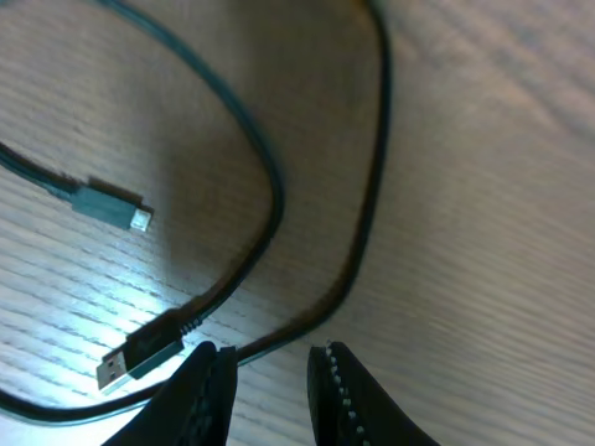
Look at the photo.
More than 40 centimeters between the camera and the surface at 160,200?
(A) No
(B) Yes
(A)
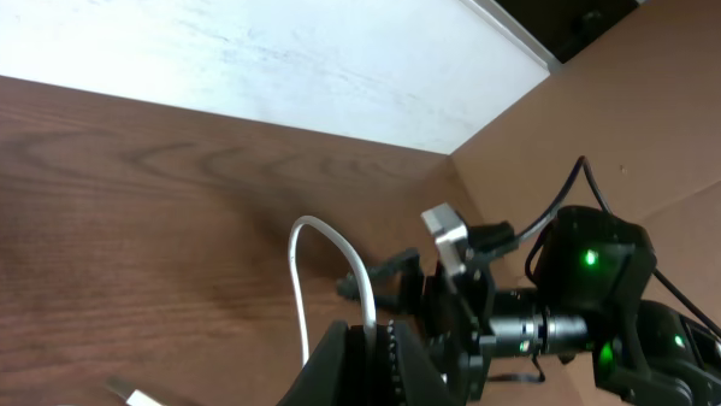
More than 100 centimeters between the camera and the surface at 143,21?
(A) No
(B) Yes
(A)
